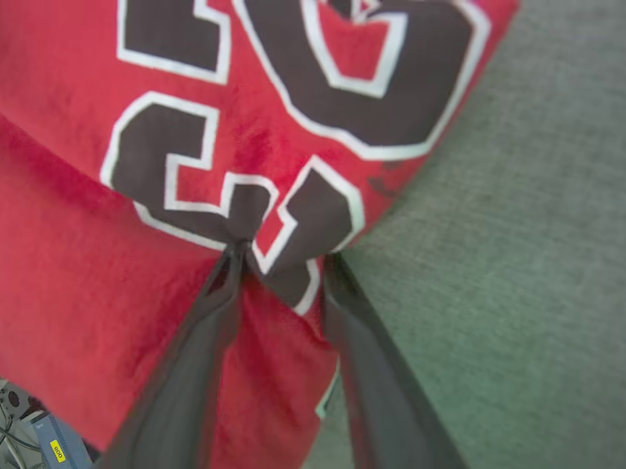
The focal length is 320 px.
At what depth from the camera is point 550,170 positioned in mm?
66

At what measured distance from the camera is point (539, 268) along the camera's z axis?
0.235ft

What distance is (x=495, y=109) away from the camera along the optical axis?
0.07m

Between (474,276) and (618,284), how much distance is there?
1.05 inches

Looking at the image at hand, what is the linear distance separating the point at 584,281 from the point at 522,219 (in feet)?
0.06

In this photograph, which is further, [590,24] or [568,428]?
[568,428]

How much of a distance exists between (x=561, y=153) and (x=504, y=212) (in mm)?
15

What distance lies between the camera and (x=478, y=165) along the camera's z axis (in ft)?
0.23

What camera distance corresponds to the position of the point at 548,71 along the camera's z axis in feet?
0.21

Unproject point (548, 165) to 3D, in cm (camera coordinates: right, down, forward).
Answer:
(4.6, -1.4, 6.6)

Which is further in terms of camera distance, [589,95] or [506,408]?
[506,408]

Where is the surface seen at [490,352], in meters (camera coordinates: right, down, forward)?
(0.042, 0.028, 0.081)

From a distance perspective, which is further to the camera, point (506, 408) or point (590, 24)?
point (506, 408)

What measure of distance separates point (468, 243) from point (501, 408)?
0.04 m

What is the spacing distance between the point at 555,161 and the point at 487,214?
15mm

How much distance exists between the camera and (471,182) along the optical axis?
71 millimetres

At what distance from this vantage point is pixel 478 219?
7.3cm

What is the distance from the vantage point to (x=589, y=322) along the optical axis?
72 mm

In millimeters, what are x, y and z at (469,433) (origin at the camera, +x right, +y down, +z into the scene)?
(42, 54, 90)

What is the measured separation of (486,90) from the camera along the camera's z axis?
2.58 inches
